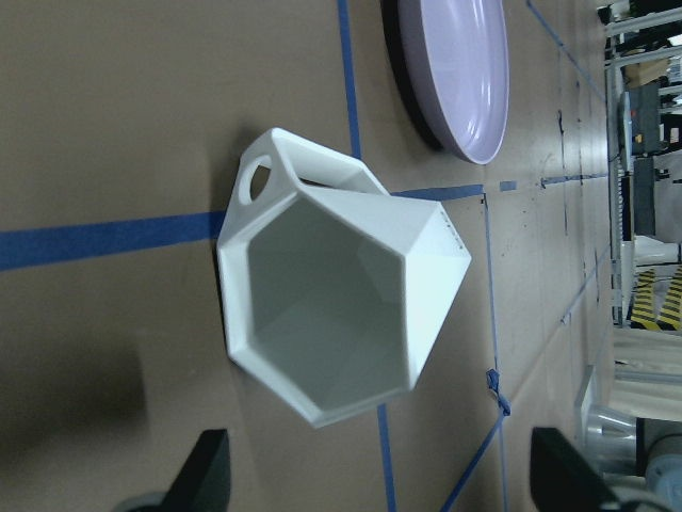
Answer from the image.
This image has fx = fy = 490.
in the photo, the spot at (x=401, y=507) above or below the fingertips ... Below
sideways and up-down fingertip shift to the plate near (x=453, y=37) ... Right 7.6 centimetres, then up 20.9 centimetres
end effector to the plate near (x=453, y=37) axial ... 25.9 centimetres
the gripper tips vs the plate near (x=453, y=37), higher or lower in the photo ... Lower
